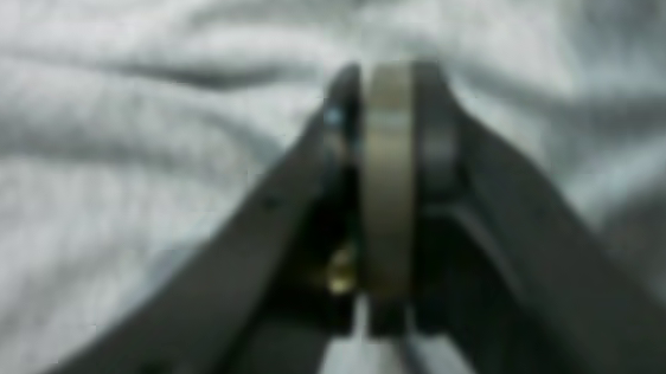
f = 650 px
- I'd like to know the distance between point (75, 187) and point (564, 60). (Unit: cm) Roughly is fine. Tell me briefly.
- From point (75, 187) to point (564, 60) it is 16 centimeters.
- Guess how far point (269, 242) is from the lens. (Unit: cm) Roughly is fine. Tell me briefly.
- The estimated depth of point (269, 242) from the camera is 8 centimeters.
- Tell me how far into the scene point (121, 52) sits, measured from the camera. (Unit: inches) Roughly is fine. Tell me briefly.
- Point (121, 52) has a depth from the camera of 8 inches.
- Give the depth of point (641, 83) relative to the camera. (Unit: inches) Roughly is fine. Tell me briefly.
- Point (641, 83) sits 8 inches from the camera.
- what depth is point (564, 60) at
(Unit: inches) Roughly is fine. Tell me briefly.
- The z-distance from the camera to point (564, 60) is 8 inches.
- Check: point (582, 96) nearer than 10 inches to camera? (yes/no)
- yes
